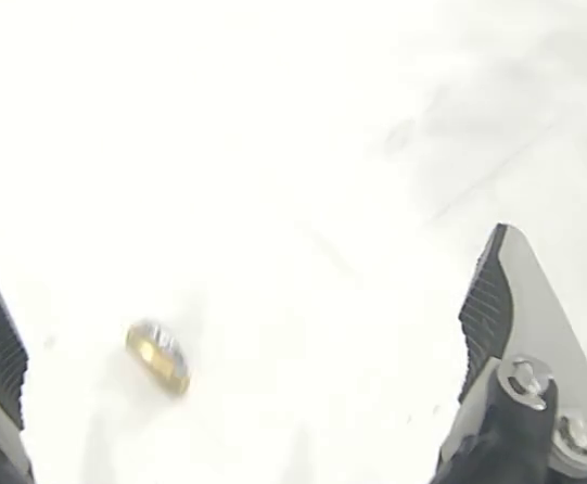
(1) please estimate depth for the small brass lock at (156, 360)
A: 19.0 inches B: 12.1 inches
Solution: B: 12.1 inches
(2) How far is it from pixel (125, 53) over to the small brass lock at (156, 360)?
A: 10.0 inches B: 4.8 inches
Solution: A: 10.0 inches
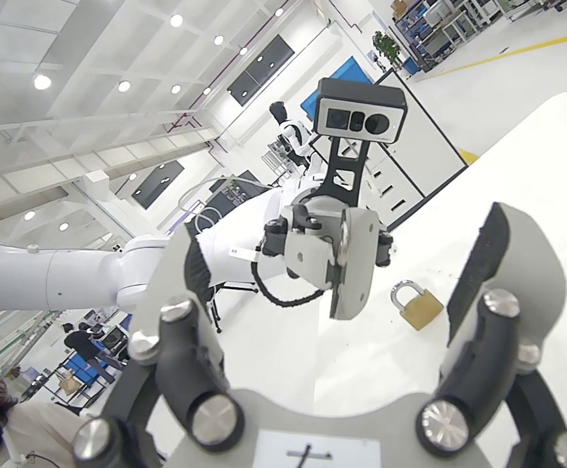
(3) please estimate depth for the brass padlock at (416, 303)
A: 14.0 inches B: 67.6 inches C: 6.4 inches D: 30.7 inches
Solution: A: 14.0 inches
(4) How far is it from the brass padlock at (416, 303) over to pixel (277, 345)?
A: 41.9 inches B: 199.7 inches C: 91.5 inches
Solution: C: 91.5 inches
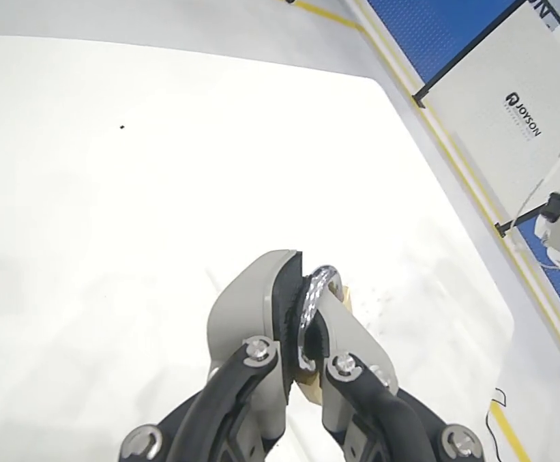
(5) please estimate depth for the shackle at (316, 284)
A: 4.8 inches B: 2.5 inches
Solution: A: 4.8 inches
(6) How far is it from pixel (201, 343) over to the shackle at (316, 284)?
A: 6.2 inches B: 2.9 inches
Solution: A: 6.2 inches
